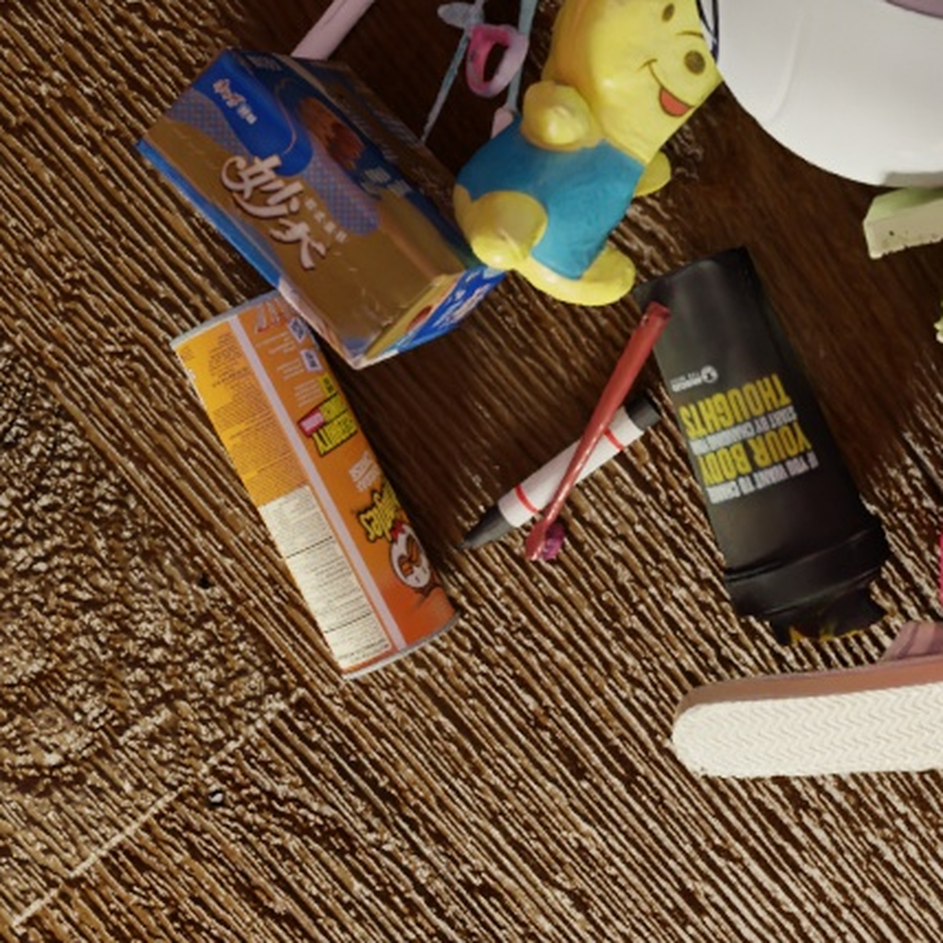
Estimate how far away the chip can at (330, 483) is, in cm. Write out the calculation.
Edges: (227, 311), (406, 654)
True size parallel to the image plane ~ 22.2 cm
Size in the image = sqrt((406 - 227)**2 + (654 - 311)**2) = 387 px
Focal length ~ 2020 px
Distance = focal length * true size / size in the image = 2020 * 22.2 / 387 = 115.9 cm
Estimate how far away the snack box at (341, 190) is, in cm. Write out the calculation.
Edges: (204, 71), (457, 324)
True size parallel to the image plane ~ 18.9 cm
Size in the image = sqrt((457 - 204)**2 + (324 - 71)**2) = 358 px
Distance = focal length * true size / size in the image = 2020 * 18.9 / 358 = 106.6 cm
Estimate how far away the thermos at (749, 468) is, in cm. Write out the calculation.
Edges: (704, 258), (830, 638)
True size parallel to the image plane ~ 22.3 cm
Size in the image = sqrt((830 - 704)**2 + (638 - 258)**2) = 400 px
Distance = focal length * true size / size in the image = 2020 * 22.3 / 400 = 112.6 cm
